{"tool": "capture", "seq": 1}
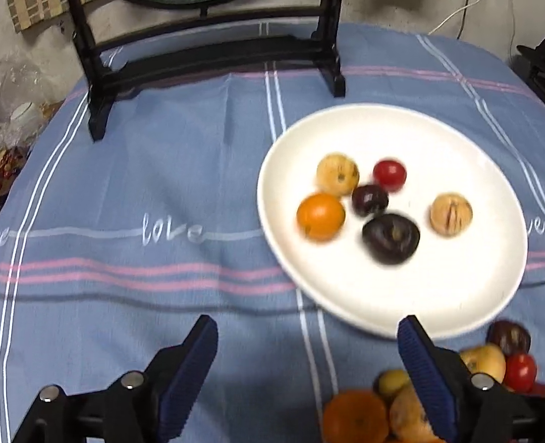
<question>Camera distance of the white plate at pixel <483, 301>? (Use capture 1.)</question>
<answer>19.8 cm.</answer>
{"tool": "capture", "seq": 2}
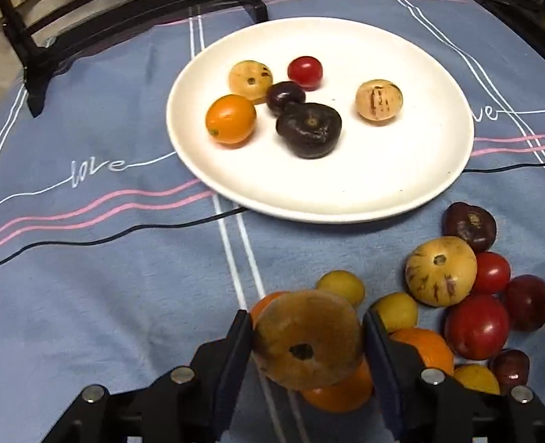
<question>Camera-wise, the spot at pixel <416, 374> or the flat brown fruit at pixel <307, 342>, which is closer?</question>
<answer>The spot at pixel <416, 374>.</answer>
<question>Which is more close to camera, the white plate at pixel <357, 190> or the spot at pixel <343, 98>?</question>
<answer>The white plate at pixel <357, 190>.</answer>
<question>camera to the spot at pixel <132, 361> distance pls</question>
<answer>16.9 cm.</answer>
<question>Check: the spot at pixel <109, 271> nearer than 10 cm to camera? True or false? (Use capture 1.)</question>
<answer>False.</answer>
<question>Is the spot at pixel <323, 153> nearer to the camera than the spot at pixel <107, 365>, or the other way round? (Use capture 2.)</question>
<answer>The spot at pixel <107, 365>.</answer>
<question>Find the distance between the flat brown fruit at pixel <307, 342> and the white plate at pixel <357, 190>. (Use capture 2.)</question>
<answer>13.2 cm.</answer>
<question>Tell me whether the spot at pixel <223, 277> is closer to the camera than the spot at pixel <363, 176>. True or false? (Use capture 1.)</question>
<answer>True.</answer>
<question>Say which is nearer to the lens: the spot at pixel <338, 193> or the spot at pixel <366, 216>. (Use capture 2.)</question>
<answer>The spot at pixel <366, 216>.</answer>
